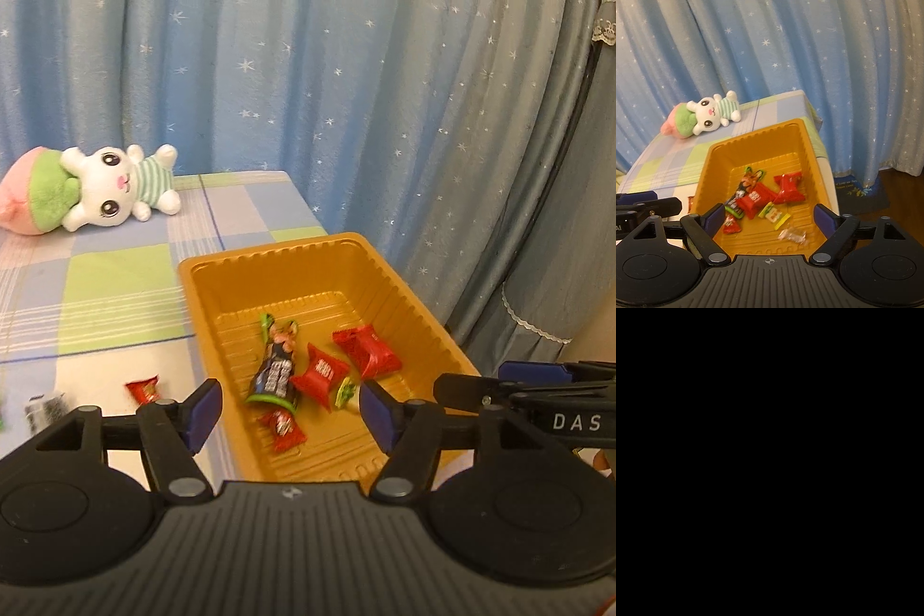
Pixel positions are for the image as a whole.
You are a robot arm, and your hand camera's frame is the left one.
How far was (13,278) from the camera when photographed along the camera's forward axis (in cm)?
36.9

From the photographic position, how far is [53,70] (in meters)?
0.464

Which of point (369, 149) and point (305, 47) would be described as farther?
point (369, 149)

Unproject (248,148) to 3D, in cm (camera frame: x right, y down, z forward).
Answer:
(-12.4, -33.6, 68.7)

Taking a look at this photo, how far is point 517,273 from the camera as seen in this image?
1.105 m

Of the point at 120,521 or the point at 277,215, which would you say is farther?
the point at 277,215

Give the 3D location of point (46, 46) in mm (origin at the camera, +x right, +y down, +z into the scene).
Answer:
(-522, -529, 414)

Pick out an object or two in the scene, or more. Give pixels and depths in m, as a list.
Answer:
- red packet (320, 373): 0.310 m
- small red candy (282, 425): 0.282 m
- yellow-green candy (344, 393): 0.324 m
- checked cloth (63, 293): 0.368 m
- dark bar (275, 375): 0.315 m
- orange tray (418, 326): 0.338 m

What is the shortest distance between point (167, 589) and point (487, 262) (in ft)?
4.524

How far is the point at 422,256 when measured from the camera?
4.071 feet

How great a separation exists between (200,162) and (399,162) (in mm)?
470

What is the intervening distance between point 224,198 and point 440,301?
3.346ft

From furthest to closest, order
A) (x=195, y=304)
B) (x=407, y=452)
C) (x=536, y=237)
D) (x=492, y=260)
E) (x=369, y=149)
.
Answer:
(x=492, y=260) > (x=536, y=237) > (x=369, y=149) > (x=195, y=304) > (x=407, y=452)

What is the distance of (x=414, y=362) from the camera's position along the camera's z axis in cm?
34.3

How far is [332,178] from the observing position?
2.904 feet

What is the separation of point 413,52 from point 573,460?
0.840 m

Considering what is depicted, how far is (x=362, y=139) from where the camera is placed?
2.694 feet

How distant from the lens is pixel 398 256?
1213mm
